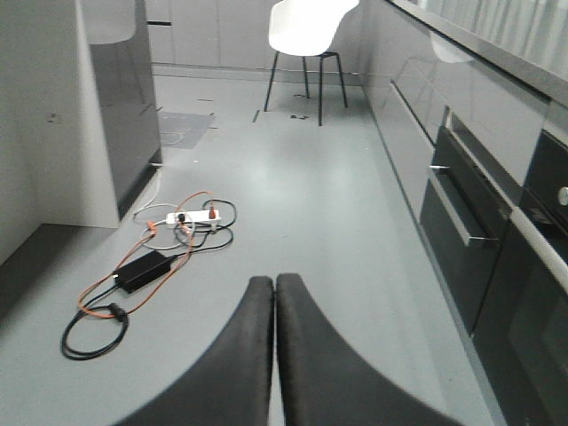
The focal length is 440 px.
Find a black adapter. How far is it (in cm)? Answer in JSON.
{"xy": [133, 275], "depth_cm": 145.2}
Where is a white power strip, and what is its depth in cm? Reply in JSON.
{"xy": [200, 216], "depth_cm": 181.7}
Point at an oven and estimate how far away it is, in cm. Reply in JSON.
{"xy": [521, 330], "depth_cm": 91.4}
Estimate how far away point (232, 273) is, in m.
1.546
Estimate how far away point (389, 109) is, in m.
2.442
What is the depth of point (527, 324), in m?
0.888
